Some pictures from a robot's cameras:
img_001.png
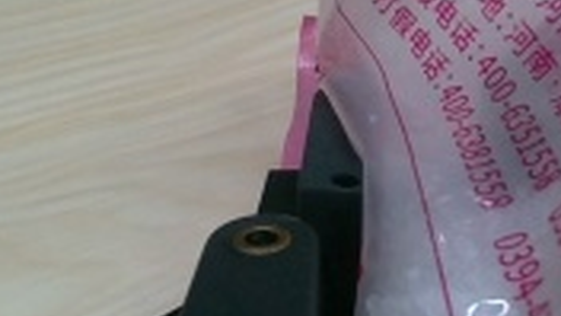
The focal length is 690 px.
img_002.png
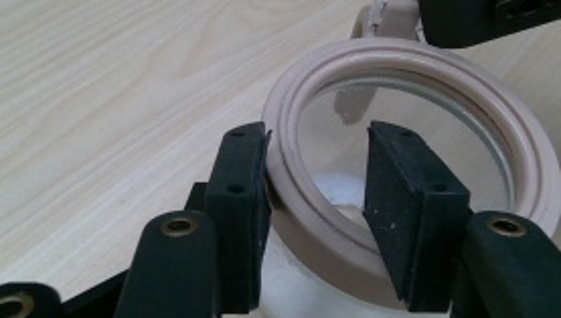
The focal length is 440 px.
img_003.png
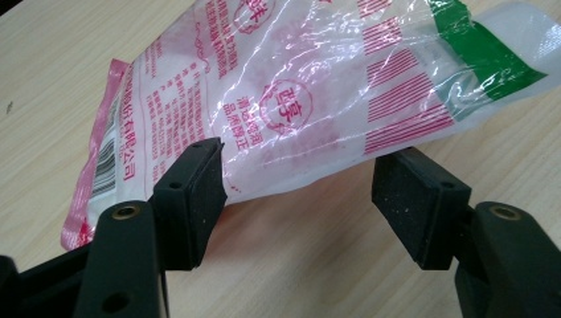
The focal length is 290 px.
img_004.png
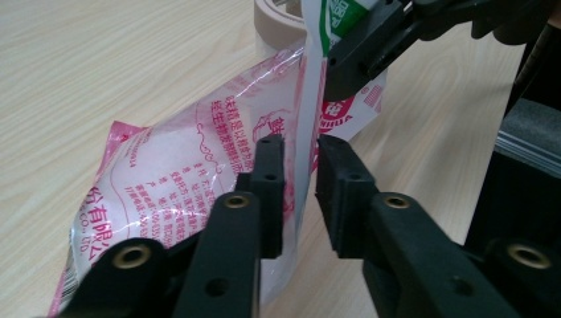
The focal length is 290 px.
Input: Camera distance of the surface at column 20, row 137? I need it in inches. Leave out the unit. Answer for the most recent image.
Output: 8.3
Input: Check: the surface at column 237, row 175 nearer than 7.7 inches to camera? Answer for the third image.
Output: Yes
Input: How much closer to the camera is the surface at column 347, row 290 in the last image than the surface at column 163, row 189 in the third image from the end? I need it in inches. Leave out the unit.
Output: 2.0
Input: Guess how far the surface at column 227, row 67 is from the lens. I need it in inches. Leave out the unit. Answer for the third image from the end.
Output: 9.9
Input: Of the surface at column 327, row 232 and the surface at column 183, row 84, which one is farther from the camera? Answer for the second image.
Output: surface at column 183, row 84
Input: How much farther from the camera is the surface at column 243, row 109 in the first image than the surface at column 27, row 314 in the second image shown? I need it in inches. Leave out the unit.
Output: 6.1
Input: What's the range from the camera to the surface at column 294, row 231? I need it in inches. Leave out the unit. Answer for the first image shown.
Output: 3.1
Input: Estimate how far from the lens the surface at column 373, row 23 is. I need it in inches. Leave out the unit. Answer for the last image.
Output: 5.2
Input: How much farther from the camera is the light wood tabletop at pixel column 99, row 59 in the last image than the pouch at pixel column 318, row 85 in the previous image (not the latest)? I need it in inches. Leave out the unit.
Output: 6.6
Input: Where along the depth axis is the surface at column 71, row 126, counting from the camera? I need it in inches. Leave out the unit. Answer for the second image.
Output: 8.7
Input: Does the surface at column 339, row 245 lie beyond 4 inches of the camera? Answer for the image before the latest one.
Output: Yes
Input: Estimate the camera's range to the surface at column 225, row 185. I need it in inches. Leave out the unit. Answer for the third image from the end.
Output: 3.2
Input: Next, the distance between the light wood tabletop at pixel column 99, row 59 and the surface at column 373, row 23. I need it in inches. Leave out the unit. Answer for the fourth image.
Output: 10.1
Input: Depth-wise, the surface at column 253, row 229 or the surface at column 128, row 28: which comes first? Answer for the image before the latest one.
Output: surface at column 253, row 229
